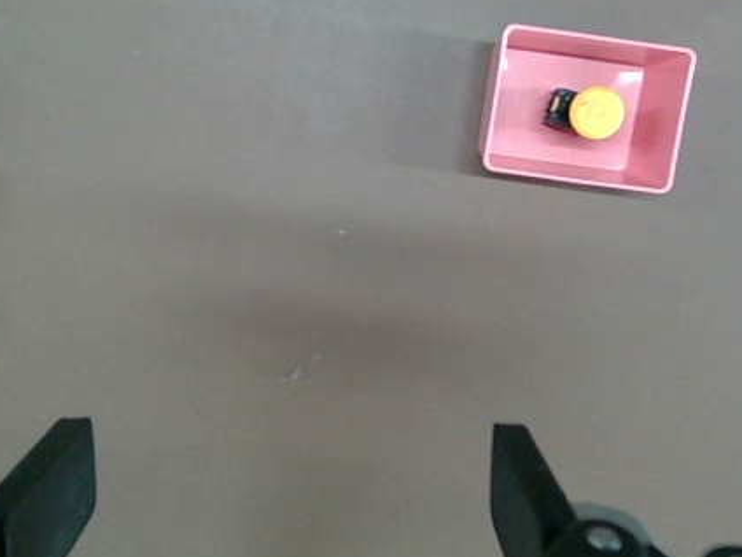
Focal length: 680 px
the yellow cap sideways correction = 0.198 metres to the right
Hand cam up/down from the gripper axis for the yellow cap = up
forward reach from fingertips to the yellow cap = 0.337 metres
